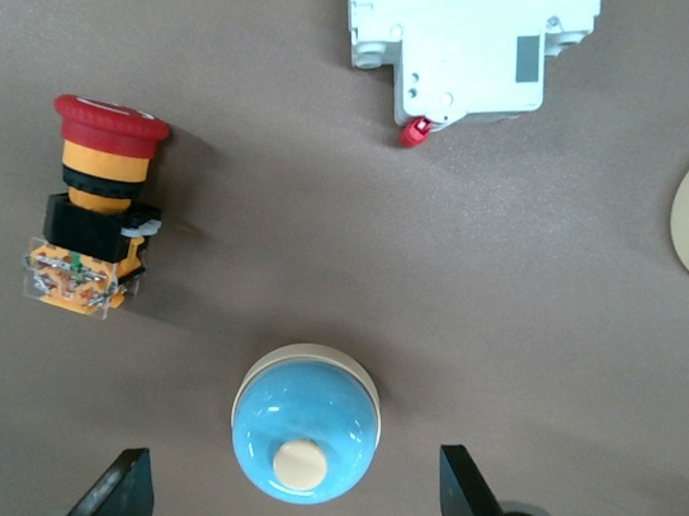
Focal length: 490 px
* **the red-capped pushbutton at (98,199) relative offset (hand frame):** left: 0.071 meters / up: 0.086 meters / forward: 0.023 meters
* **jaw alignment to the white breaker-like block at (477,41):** right: 0.058 meters / up: 0.134 meters
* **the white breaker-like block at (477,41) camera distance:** 0.153 meters
